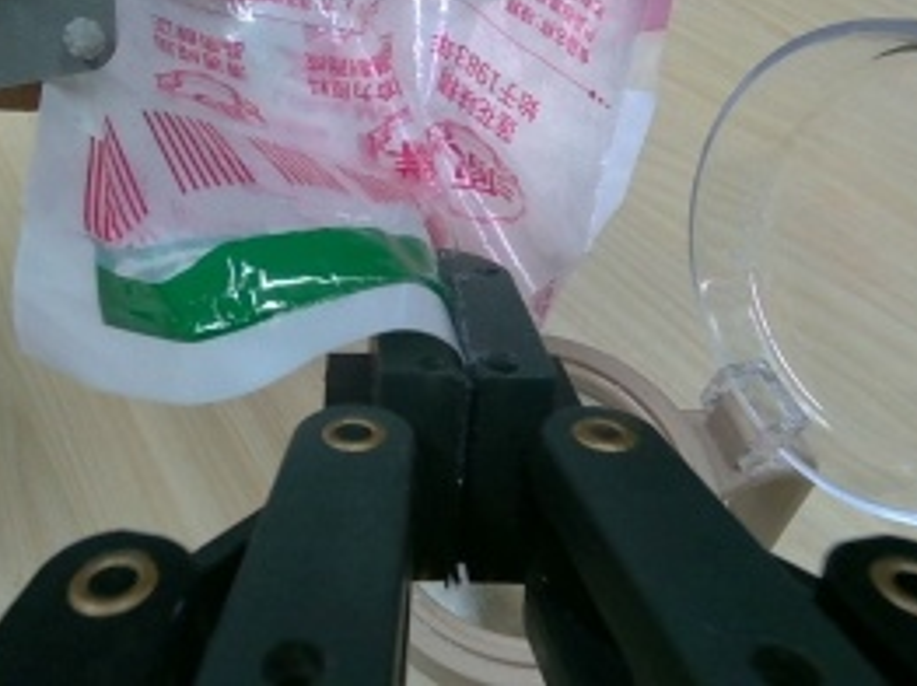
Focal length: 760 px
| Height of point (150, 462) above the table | 0 mm. |
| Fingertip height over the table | 155 mm. |
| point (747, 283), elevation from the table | 113 mm. |
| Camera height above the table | 245 mm. |
